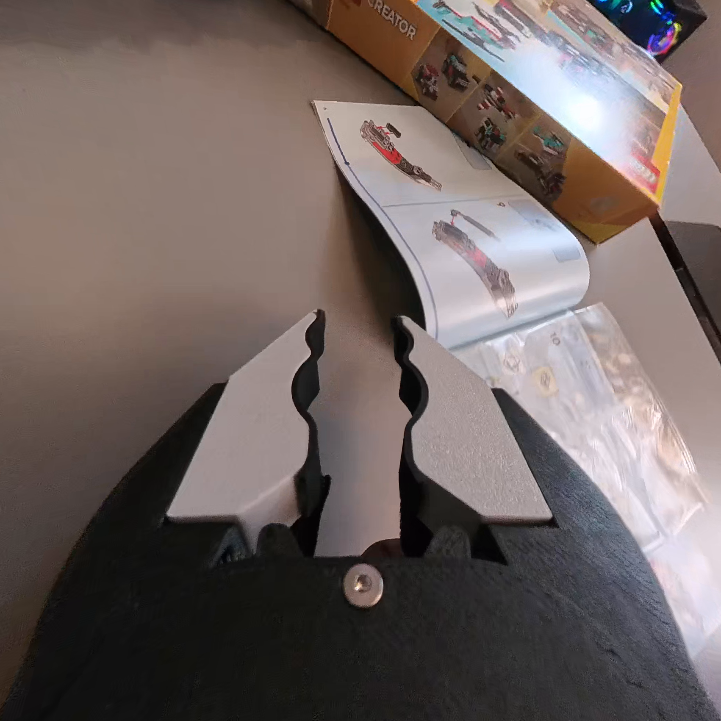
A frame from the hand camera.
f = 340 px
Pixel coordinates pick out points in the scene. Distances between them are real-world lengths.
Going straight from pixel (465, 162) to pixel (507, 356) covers 14.9 cm.
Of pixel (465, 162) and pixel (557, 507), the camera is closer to pixel (557, 507).
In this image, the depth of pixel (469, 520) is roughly 6.5 cm.
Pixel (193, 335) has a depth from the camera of 15.3 cm.
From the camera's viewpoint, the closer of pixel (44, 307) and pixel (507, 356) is pixel (44, 307).
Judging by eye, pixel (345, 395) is 16.7 cm from the camera.
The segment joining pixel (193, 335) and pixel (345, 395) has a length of 7.4 cm.
